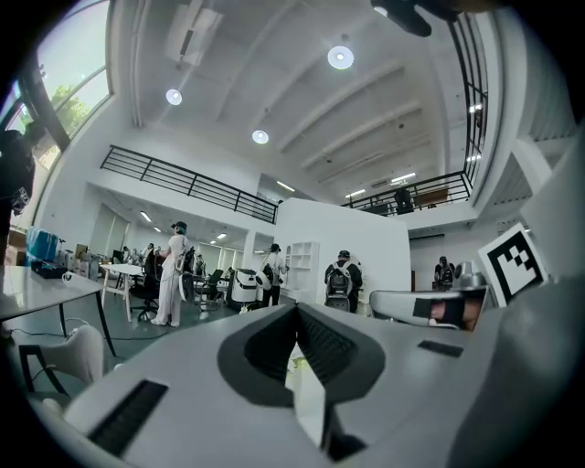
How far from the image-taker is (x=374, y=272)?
6.968 ft

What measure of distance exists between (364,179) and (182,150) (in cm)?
771.2

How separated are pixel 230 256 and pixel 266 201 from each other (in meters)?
4.821

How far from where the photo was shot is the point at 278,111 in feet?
12.464

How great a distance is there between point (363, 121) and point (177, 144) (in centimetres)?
621.7

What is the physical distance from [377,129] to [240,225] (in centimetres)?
587.2

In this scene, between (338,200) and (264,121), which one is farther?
(338,200)

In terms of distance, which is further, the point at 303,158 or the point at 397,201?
the point at 303,158

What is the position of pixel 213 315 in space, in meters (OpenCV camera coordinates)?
(-1.658, 1.683, 2.426)

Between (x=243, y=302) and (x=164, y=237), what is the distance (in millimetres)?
5643

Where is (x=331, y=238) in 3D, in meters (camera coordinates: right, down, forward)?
(0.845, 0.054, 2.950)

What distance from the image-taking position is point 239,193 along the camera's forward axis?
426.3 centimetres

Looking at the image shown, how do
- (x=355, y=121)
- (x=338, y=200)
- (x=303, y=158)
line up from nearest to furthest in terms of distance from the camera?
(x=355, y=121) < (x=303, y=158) < (x=338, y=200)

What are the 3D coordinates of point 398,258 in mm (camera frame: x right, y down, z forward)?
(1684, 361, 1883)

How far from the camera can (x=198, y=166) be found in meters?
3.504

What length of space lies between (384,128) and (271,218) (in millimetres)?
5383

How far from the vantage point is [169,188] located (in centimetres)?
290.3

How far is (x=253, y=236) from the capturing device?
167.40 inches

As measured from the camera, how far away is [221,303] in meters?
3.203

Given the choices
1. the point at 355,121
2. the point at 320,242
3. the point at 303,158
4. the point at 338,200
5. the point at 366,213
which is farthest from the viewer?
the point at 338,200

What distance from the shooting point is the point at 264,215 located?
4.773 metres

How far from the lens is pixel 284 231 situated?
4.270 metres

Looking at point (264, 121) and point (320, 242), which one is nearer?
point (320, 242)
